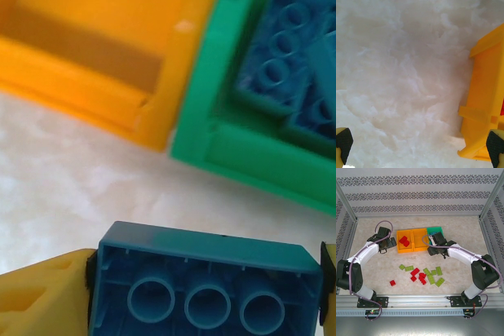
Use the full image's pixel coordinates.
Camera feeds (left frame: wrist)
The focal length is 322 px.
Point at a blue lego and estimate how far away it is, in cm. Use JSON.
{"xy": [205, 280], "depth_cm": 8.4}
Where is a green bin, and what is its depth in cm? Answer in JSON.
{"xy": [287, 165], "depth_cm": 13.6}
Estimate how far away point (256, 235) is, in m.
0.175
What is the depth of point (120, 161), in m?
0.175
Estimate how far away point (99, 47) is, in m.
0.177
